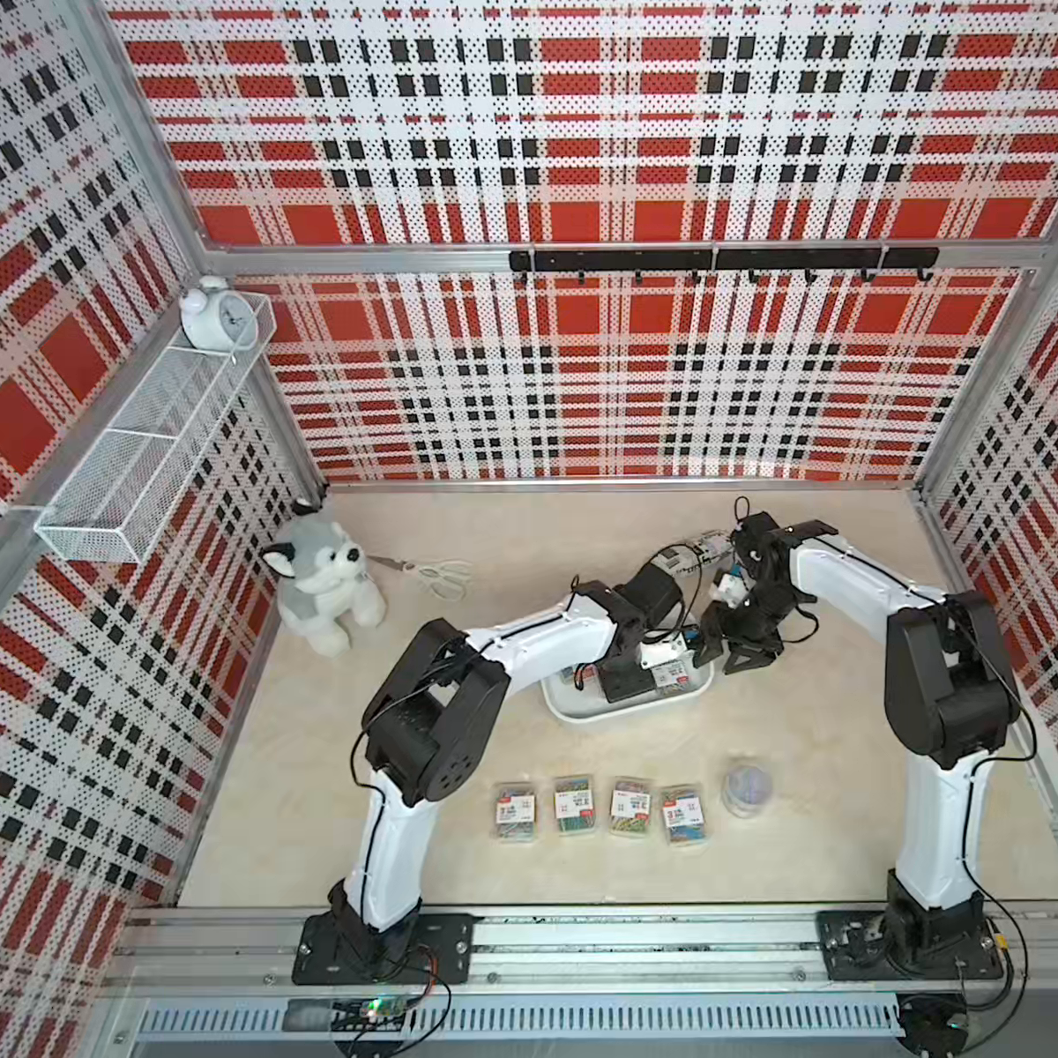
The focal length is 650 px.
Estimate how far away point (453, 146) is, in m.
0.82
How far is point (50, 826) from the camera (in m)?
0.67
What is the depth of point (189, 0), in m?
0.71
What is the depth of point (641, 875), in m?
0.81
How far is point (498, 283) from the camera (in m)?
0.97
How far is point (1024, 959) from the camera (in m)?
0.68
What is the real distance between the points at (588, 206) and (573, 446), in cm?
45.4
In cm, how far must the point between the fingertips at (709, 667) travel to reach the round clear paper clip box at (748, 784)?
16.7
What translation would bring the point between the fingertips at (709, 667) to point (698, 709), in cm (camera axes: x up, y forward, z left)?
-6.2, 0.9, 1.4
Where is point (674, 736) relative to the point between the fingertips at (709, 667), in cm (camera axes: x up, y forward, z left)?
-9.4, -1.8, 5.2
